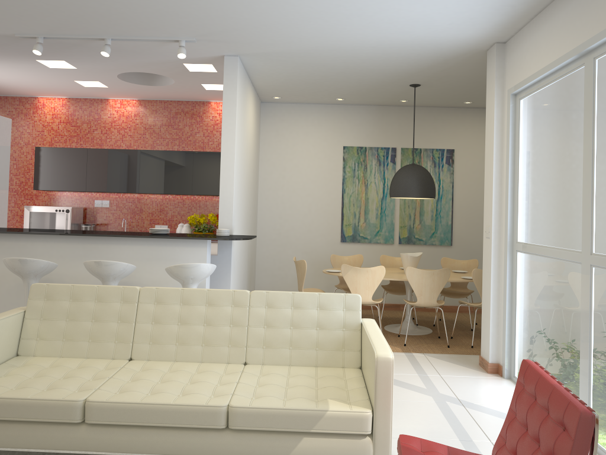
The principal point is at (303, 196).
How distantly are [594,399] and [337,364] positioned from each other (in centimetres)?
170

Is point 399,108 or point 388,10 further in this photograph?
point 399,108

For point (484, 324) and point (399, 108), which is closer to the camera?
point (484, 324)

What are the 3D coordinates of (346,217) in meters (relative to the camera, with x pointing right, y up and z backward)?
(0.68, -0.33, -8.18)

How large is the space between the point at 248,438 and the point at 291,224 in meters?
5.47

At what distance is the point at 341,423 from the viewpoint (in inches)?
110

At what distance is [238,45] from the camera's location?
5.45 metres

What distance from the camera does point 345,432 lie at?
2793 millimetres

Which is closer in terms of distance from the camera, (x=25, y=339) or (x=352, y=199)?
(x=25, y=339)

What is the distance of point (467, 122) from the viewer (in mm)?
8201

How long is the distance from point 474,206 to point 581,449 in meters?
6.56

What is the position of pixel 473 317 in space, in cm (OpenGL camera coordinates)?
(251, -179, -774)

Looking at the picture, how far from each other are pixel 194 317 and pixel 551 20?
3518 millimetres

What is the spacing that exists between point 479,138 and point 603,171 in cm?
490

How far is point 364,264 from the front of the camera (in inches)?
322

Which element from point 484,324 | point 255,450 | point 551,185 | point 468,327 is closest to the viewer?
point 255,450

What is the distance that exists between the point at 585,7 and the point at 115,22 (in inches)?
154

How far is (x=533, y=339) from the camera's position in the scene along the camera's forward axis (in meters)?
4.41

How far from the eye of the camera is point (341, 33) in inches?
196

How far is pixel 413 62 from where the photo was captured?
5.87 m

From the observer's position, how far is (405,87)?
7040mm

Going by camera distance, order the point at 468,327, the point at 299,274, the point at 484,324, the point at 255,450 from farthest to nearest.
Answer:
the point at 468,327, the point at 299,274, the point at 484,324, the point at 255,450

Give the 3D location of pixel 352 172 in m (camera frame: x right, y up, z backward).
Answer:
(0.77, 0.38, -8.20)
